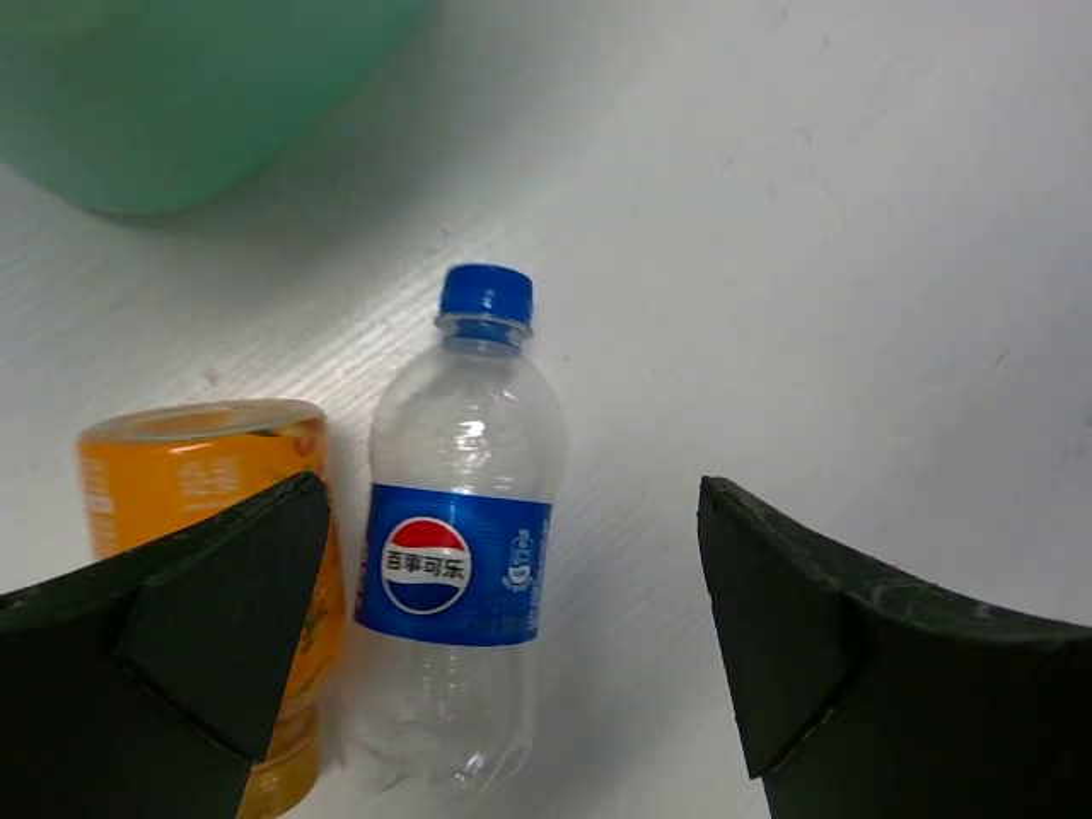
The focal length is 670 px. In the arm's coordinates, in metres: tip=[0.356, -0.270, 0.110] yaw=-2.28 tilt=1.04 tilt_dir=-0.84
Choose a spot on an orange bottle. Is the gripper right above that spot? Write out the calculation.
Orange bottle: at (161, 470)
Spot straight below the gripper: (485, 494)
Error right in the picture ≈ -0.080 m
Error up in the picture ≈ 0.005 m
Picture right, in the arm's axes = (cos(yaw), sin(yaw)) = (cos(-2.28), sin(-2.28)) = (-0.651, -0.759)
Picture up, in the arm's axes = (-sin(yaw), cos(yaw)) = (0.759, -0.651)
Move = error right × picture right + error up × picture up = -0.080 × (-0.651, -0.759) + 0.005 × (0.759, -0.651) = (0.056, 0.057) m
Target = tip + move = (0.356, -0.270) + (0.056, 0.057) = (0.412, -0.213) m
Length of the move = √(0.056² + 0.057²) = 0.080 m
Lined up (within 0.02 m)? 0.080 ≥ 0.02, so no
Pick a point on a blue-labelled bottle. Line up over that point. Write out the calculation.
Blue-labelled bottle: at (468, 427)
Spot straight below the gripper: (485, 494)
Error right in the picture ≈ -0.004 m
Error up in the picture ≈ 0.020 m
Picture right, in the arm's axes = (cos(yaw), sin(yaw)) = (cos(-2.28), sin(-2.28)) = (-0.651, -0.759)
Picture up, in the arm's axes = (-sin(yaw), cos(yaw)) = (0.759, -0.651)
Move = error right × picture right + error up × picture up = -0.004 × (-0.651, -0.759) + 0.020 × (0.759, -0.651) = (0.018, -0.010) m
Target = tip + move = (0.356, -0.270) + (0.018, -0.010) = (0.374, -0.280) m
Length of the move = √(0.018² + (-0.010)²) = 0.021 m
Lined up before the move (within 0.02 m)? 0.021 ≥ 0.02, so no
